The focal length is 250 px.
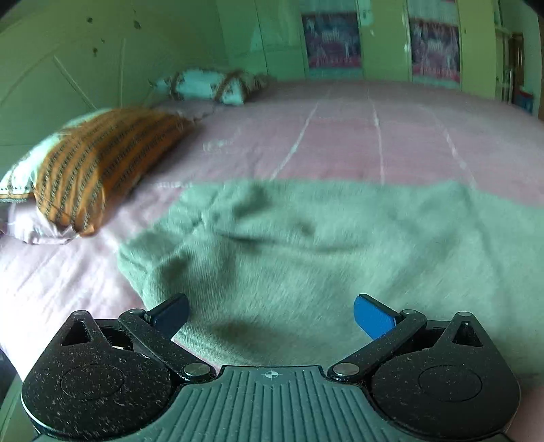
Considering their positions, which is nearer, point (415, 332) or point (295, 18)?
point (415, 332)

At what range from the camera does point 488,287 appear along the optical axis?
0.492 feet

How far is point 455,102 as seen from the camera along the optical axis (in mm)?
639

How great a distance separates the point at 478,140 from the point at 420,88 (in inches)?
25.40

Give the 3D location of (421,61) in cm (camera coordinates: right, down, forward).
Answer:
(101.7, -118.8, 119.7)

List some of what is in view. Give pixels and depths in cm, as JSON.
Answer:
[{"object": "pale patterned pillow", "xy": [207, 85], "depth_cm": 74.9}, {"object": "orange striped pillow", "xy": [99, 167], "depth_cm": 34.2}, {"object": "pink bedsheet", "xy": [374, 136], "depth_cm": 41.7}]

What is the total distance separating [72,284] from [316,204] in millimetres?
301

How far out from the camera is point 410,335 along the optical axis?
76 mm

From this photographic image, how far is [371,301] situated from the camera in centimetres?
11.8

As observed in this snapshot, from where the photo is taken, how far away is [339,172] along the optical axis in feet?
1.103

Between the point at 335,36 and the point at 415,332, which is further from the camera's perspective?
the point at 335,36

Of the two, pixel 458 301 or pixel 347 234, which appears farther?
pixel 347 234

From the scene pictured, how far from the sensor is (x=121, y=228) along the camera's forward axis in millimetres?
307

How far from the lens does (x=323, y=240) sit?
0.219 meters

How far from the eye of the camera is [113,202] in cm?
35.2

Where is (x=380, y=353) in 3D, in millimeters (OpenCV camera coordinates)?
(34, 37, 68)

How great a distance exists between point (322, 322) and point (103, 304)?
0.198 metres

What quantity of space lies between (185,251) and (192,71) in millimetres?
862
